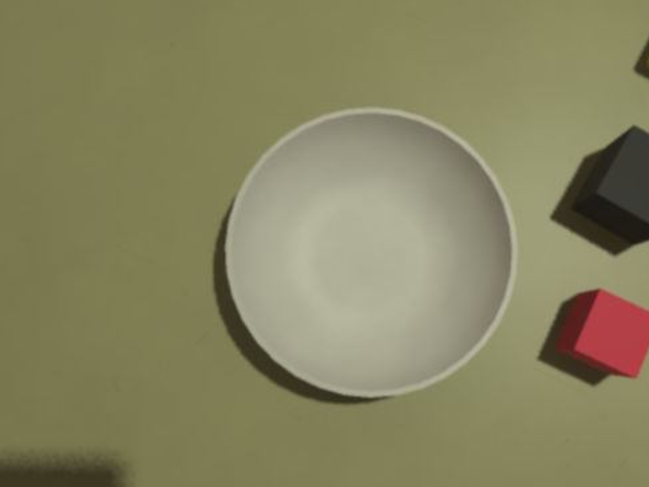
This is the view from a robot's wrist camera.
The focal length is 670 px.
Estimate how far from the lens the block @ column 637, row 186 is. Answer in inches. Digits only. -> 13.8
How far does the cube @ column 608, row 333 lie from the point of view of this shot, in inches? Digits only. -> 13.7
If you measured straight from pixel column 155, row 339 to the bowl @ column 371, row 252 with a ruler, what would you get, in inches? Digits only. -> 5.3
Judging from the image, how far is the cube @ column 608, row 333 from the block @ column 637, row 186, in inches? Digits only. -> 3.2
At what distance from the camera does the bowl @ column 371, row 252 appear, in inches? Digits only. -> 15.4
